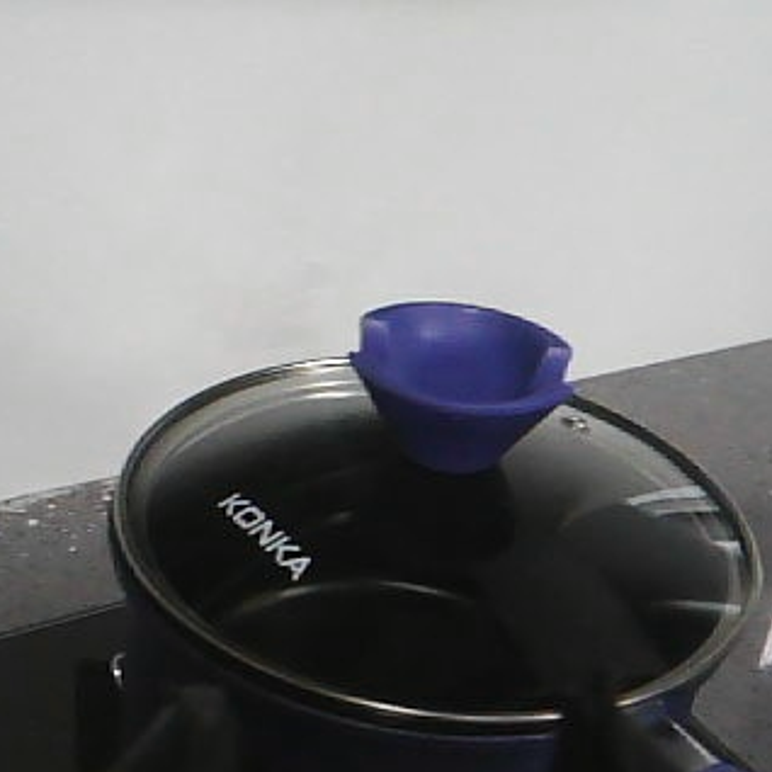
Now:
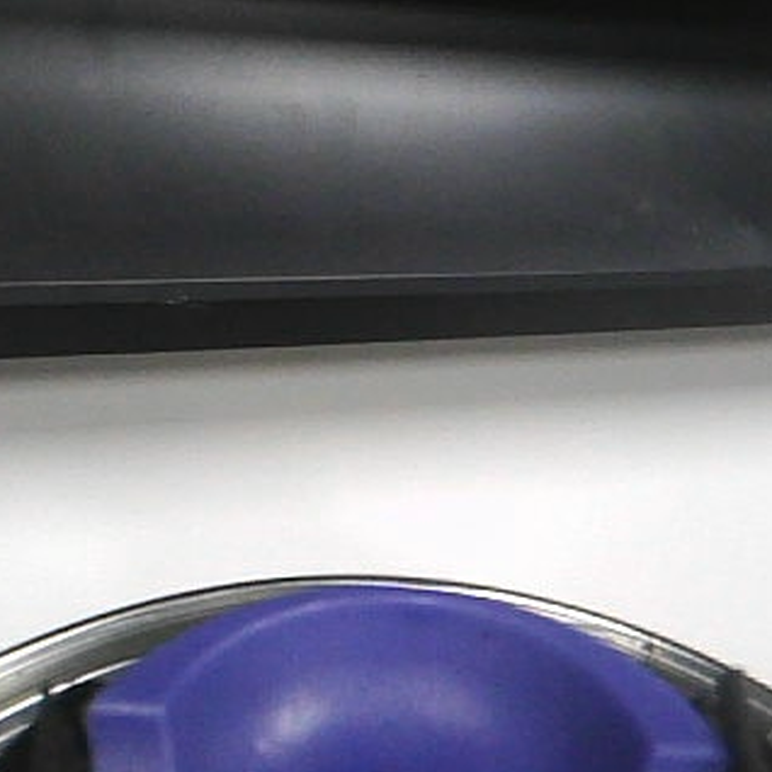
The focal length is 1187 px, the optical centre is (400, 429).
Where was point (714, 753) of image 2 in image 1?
on the gripper
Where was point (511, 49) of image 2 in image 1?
out of view
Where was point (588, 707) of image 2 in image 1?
on the gripper
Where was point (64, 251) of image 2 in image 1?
out of view
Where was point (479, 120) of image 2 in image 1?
out of view
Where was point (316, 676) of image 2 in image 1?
moved
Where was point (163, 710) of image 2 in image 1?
moved
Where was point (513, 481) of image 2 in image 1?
out of view
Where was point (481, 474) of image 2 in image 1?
out of view
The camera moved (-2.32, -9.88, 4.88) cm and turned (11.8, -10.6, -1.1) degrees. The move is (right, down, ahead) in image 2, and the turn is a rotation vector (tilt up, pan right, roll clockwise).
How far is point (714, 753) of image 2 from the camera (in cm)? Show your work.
Same point in image 1: it moves with the camera, so can't triangulate
Depth ≈ 9.6 cm
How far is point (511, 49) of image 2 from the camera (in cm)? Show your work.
Same point in image 1: out of view, so can't triangulate
Depth ≈ 40.7 cm
